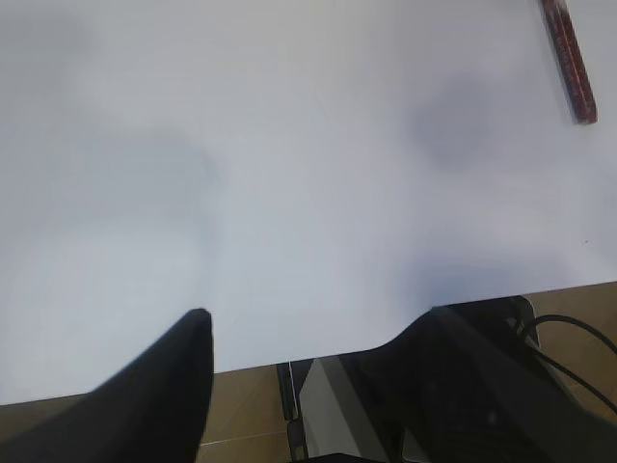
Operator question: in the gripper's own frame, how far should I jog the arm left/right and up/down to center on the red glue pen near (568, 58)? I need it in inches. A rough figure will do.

8 inches right, then 2 inches up.

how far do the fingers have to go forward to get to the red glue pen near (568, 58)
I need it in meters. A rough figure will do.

0.28 meters.

